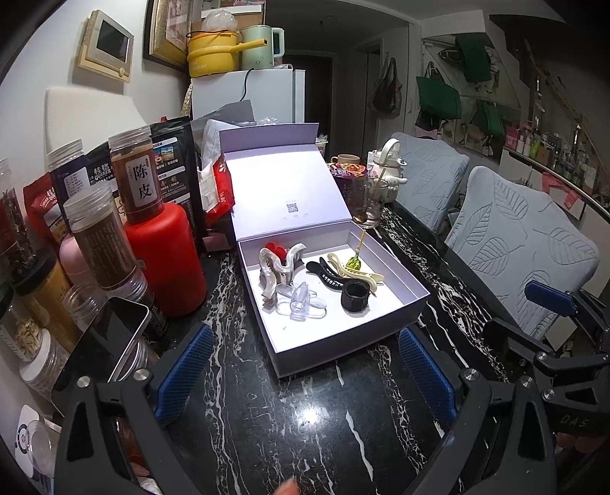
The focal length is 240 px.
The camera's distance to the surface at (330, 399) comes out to 23.1 cm.
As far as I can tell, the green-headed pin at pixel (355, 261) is 39.1 cm from the camera.
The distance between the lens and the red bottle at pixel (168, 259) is 26.5 cm.
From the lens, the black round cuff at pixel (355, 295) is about 35.6 cm away.
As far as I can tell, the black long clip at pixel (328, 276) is 37.2 cm from the camera.
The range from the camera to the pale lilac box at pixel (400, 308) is 26.9 cm.
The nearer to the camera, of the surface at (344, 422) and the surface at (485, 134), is the surface at (344, 422).
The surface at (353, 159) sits 81.7 cm from the camera.
